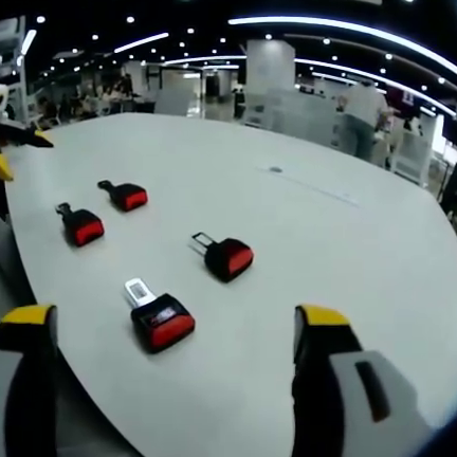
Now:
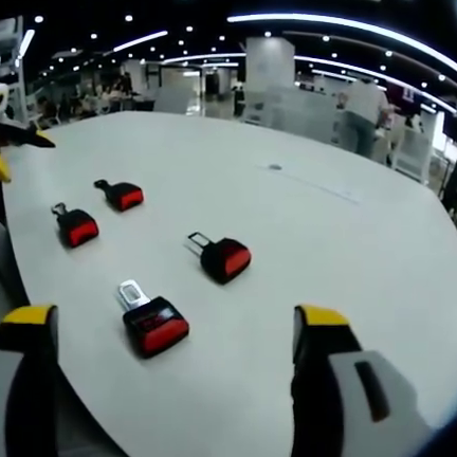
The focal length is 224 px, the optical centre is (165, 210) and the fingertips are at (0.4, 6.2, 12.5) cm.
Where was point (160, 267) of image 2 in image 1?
[164, 266]
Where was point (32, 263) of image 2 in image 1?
[37, 262]
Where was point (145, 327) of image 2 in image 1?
[152, 324]
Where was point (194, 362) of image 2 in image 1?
[198, 358]
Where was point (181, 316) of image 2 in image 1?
[187, 313]
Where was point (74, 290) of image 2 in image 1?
[80, 288]
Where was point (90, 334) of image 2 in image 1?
[97, 331]
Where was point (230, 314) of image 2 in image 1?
[232, 312]
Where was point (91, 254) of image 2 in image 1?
[96, 253]
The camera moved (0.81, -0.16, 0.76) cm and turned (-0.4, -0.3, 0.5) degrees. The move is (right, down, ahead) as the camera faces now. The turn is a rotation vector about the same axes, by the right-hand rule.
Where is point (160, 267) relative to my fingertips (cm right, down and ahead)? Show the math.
Match in image 1: (164, 266)
Lens distortion: small
Without the rotation = (164, 266) rotated by (0.4, 0.3, -0.5) degrees = (166, 264)
Disparity in x = 166 - 160 = 6 px, too small to triangulate
Estimated depth ≈ 27.7 cm
Right of the camera ≈ -0.7 cm
Down from the camera ≈ 7.2 cm
From the fingertips = (right, down, depth) - fingertips = (-0.7, 7.2, 27.7) - (0.4, 6.2, 12.5) = (-1.1, 1.0, 15.2) cm
Is that point where the fingertips would close? no
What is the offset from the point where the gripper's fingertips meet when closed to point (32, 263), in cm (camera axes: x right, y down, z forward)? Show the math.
Match in image 1: (37, 262)
Lens distortion: too large to triangulate
Estimated depth ≈ 28.2 cm
Right of the camera ≈ -19.7 cm
Down from the camera ≈ 7.9 cm
From the fingertips = (right, down, depth) - fingertips = (-19.7, 7.9, 28.2) - (0.4, 6.2, 12.5) = (-20.1, 1.7, 15.7) cm
Is that point where the fingertips would close? no
